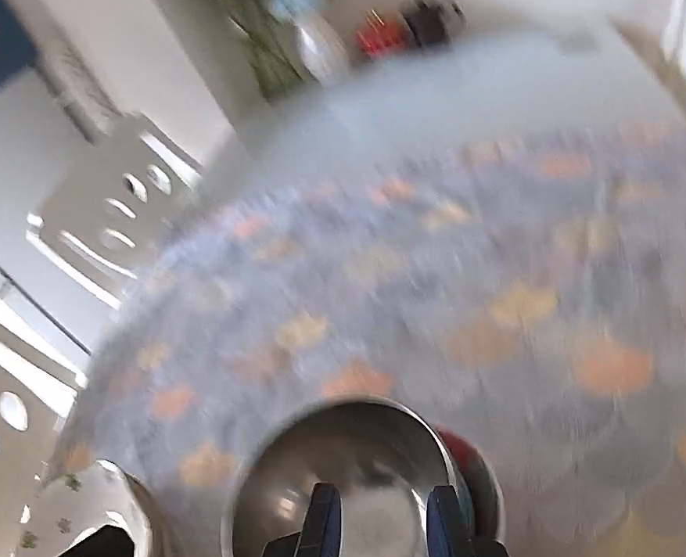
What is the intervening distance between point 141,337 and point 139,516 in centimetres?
28.5

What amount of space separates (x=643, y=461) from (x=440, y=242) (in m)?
0.272

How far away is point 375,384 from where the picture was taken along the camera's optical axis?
365 millimetres

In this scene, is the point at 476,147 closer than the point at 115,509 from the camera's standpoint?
No

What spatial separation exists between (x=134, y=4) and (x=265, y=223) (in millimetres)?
618

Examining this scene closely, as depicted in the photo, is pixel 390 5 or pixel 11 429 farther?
pixel 390 5

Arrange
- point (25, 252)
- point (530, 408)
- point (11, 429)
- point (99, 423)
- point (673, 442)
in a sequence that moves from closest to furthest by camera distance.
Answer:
point (673, 442)
point (530, 408)
point (99, 423)
point (11, 429)
point (25, 252)

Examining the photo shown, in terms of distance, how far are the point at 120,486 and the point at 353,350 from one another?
0.743 feet

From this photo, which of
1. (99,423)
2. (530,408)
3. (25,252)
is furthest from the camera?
(25,252)

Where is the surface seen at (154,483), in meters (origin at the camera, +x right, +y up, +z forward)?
(-0.174, -0.176, 0.382)

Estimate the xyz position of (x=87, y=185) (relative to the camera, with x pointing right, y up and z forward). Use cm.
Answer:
(-44.1, 18.2, 75.1)

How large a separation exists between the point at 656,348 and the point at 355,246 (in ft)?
1.008

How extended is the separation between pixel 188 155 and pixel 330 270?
71.0 cm

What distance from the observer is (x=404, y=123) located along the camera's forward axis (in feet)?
2.225

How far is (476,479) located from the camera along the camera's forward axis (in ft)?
0.678

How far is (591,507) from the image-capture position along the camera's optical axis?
0.235 metres

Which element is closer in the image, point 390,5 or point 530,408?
point 530,408

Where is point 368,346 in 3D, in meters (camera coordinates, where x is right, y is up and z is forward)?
(0.021, -0.056, 0.395)

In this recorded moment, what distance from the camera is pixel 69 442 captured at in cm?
47.8

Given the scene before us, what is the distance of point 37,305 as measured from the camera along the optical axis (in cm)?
107.6

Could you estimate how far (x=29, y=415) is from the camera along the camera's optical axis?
0.569 m

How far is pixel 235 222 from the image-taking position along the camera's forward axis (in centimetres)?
65.3

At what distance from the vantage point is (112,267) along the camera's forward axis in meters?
0.750
